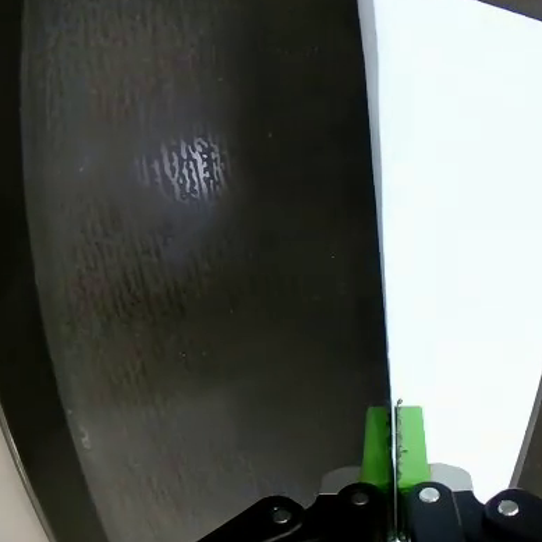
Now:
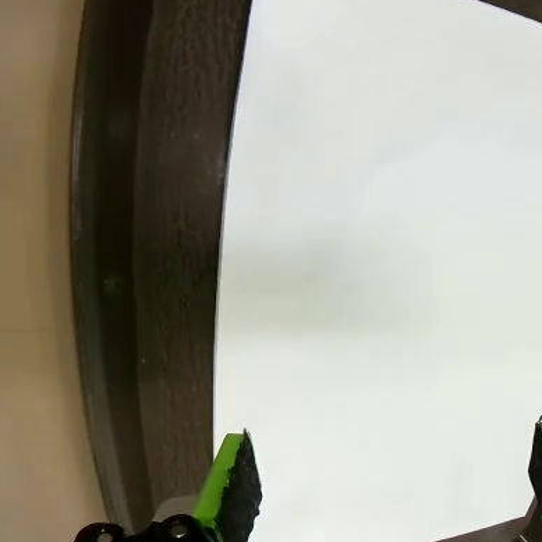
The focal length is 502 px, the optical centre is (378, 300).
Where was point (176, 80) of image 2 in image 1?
[54, 112]
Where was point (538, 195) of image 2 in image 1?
[471, 183]
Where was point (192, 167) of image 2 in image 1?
[83, 204]
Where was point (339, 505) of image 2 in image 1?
hidden
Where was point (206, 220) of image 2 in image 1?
[106, 259]
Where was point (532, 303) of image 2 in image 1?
[478, 297]
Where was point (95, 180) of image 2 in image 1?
out of view
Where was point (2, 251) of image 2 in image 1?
out of view
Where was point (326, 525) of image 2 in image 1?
out of view
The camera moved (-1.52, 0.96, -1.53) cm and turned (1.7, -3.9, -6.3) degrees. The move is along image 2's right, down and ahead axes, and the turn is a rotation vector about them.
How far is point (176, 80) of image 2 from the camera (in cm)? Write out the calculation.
Match in image 1: (54, 112)
Lens distortion: too large to triangulate
Depth ≈ 14.0 cm
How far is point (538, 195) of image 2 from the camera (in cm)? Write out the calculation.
Match in image 1: (471, 183)
Lens distortion: too large to triangulate
Depth ≈ 21.2 cm
